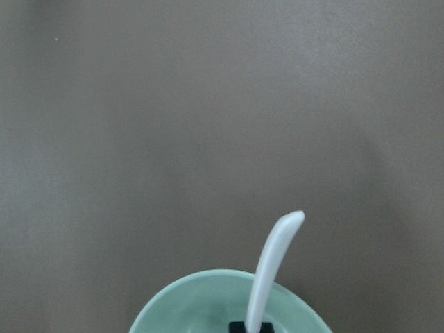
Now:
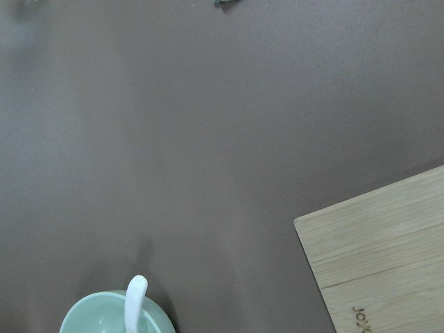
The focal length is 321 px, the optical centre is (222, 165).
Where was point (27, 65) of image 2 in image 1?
[50, 13]
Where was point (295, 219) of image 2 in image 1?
out of view
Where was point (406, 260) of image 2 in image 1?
out of view
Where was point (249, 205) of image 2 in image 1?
[409, 123]
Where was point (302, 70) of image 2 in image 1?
out of view
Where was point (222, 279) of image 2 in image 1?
[382, 245]
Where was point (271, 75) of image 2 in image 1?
out of view
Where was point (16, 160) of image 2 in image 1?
[34, 130]
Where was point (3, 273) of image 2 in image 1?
[9, 292]
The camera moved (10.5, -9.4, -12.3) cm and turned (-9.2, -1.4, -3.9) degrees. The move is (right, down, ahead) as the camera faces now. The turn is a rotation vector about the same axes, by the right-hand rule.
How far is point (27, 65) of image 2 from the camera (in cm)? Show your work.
Same point in image 1: (50, 13)
Lens distortion: small
Without the rotation = (50, 13) rotated by (9.2, 1.4, 3.9) degrees = (57, -66)
Shift in y = -66 - 65 = -131 px
Pixels from centre = -66 - 165 = -231 px
Depth = (focal length * move down - pixels from centre * move ahead) / shift = (321 * (-9.4) - (-231) * (-12.3)) / (-131) = (-3017.4 - 2841.3) / (-131) = -5858.7 / (-131) = 44.7 cm
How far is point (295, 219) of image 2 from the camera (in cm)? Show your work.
Same point in image 1: out of view, so can't triangulate
Depth by eye ~ 29.8 cm
